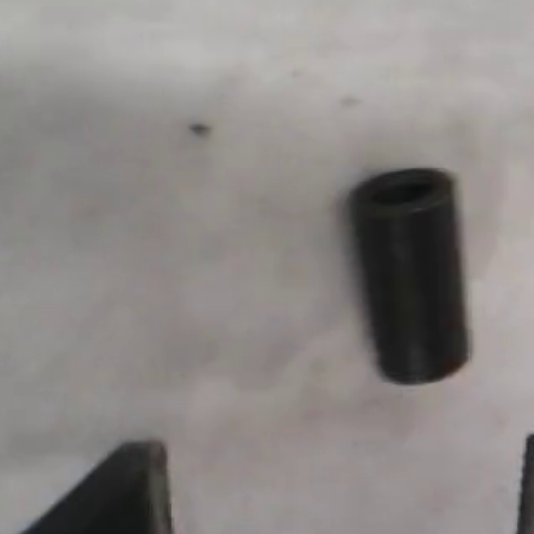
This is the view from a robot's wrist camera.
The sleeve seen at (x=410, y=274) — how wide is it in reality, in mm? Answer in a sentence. The width across the sleeve seen at (x=410, y=274) works out to 18 mm.
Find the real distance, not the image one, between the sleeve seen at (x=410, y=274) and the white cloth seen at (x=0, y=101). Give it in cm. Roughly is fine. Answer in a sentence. The distance of the sleeve seen at (x=410, y=274) from the white cloth seen at (x=0, y=101) is about 7 cm.
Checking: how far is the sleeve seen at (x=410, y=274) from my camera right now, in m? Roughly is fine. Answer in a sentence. The sleeve seen at (x=410, y=274) appears at a camera distance of 0.13 m.
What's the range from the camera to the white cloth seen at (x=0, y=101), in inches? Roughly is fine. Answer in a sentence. The z-distance from the camera to the white cloth seen at (x=0, y=101) is 4 in.
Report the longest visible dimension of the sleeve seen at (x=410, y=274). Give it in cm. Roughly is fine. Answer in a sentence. The overall length of the sleeve seen at (x=410, y=274) works out to 4 cm.
